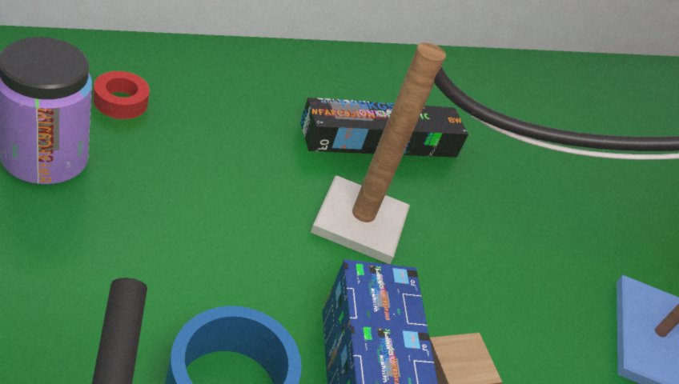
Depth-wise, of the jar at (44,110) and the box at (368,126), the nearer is the jar.
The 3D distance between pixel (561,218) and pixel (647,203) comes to 14 cm.
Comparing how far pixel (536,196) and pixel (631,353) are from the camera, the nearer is pixel (631,353).
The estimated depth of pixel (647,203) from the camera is 90 cm.
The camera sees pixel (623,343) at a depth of 71 cm.
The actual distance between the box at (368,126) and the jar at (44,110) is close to 33 cm.
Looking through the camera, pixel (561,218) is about 83 cm away.
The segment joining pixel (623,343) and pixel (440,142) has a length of 28 cm.
